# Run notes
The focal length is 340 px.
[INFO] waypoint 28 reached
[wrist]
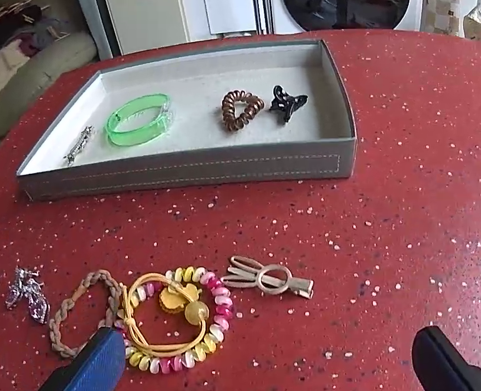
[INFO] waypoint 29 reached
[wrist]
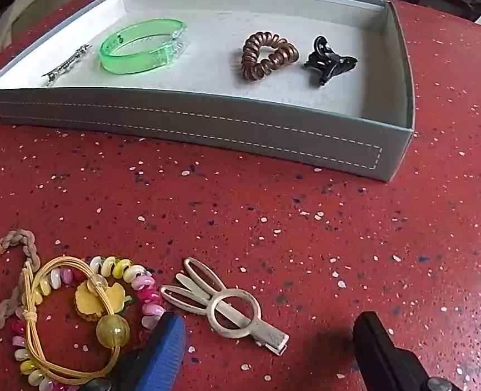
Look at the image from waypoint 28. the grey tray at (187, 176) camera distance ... 25 cm
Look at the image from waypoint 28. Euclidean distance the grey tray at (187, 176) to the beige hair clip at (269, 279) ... 10 cm
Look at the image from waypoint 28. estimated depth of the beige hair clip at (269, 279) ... 19 cm
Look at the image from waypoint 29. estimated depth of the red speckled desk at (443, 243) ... 14 cm
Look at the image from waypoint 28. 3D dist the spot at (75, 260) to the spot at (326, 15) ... 129 cm
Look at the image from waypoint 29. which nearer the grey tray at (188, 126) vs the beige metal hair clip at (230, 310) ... The beige metal hair clip
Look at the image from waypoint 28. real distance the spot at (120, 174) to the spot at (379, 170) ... 20 cm
